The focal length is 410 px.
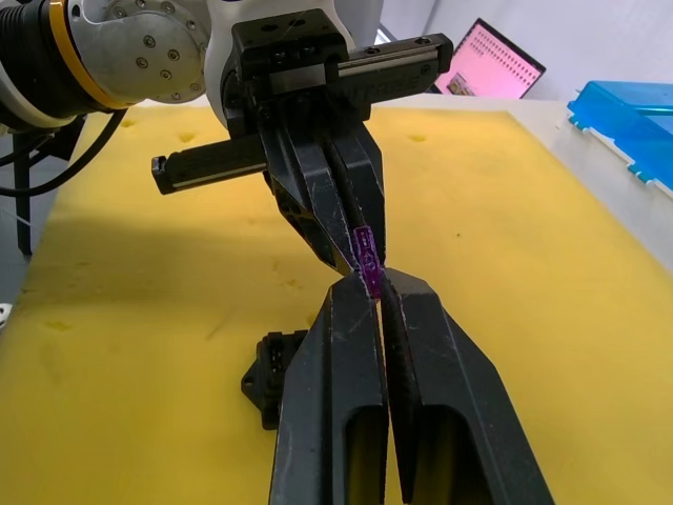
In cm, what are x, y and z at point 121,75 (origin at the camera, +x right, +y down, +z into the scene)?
(-10.7, -8.7, 20.6)

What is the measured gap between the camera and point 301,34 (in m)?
0.129

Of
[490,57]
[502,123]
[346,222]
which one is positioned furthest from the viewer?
[490,57]

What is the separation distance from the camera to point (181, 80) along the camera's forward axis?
212 millimetres

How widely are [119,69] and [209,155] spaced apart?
103mm

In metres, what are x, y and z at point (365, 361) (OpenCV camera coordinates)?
(0.005, 0.018, 0.065)

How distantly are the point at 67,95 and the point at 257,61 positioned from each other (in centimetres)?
14.6

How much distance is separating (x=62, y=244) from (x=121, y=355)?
10.6 centimetres

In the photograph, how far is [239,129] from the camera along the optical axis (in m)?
0.147

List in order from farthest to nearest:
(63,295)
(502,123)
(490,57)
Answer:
1. (490,57)
2. (502,123)
3. (63,295)

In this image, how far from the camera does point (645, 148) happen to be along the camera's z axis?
440mm

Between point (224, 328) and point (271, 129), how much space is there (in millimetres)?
155

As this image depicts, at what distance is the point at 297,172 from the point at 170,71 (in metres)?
0.120

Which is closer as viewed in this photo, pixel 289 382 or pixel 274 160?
pixel 289 382

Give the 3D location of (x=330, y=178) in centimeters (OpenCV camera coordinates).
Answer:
(-0.2, -2.2, 13.1)

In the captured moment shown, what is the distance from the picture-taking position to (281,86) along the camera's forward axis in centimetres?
13.5

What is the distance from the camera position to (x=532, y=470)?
5.5 centimetres

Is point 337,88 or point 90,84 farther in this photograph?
point 90,84

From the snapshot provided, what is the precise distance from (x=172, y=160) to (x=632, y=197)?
480 millimetres

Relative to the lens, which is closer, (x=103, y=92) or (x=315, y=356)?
(x=315, y=356)

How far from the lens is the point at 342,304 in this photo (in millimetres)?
77

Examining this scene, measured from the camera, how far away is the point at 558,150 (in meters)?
0.526

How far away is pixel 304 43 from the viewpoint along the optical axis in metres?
0.129
